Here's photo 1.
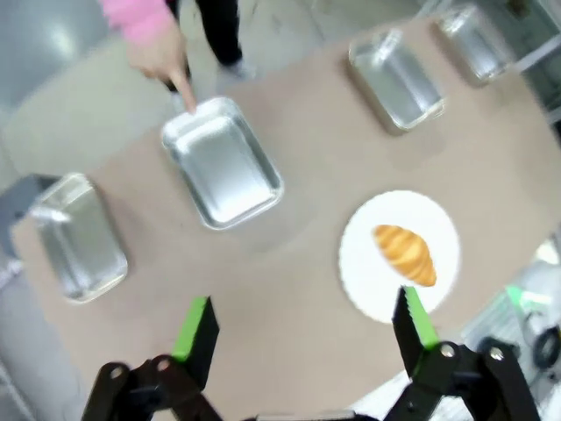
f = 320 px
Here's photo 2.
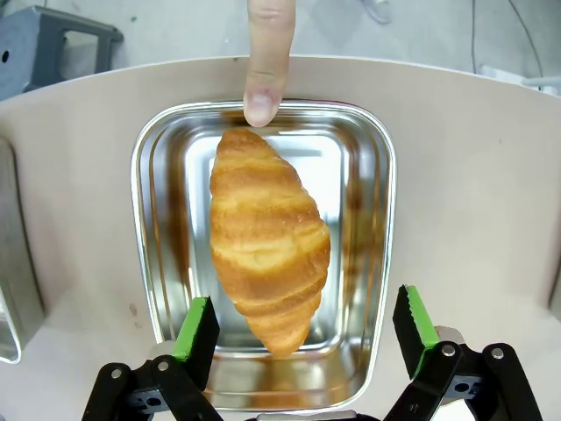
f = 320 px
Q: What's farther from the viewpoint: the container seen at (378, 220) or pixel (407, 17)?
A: pixel (407, 17)
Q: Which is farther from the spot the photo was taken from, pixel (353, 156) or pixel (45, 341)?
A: pixel (45, 341)
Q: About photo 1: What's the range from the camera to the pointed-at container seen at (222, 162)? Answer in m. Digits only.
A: 0.504
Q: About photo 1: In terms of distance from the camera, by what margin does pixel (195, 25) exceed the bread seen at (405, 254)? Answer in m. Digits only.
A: 1.006
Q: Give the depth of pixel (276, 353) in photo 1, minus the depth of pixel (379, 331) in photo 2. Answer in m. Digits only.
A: 0.322
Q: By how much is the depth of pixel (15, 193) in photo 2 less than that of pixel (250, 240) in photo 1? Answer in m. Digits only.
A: 0.311
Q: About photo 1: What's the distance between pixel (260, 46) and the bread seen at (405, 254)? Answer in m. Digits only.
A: 1.419
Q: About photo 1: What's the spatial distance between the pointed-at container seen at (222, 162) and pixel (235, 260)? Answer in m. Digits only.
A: 0.158
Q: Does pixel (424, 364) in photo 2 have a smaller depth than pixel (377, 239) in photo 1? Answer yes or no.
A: yes
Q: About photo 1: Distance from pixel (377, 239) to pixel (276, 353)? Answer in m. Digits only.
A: 0.248
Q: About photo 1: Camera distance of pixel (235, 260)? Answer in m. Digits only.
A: 0.495
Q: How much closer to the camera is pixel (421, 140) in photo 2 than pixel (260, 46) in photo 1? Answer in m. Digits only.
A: 1.302
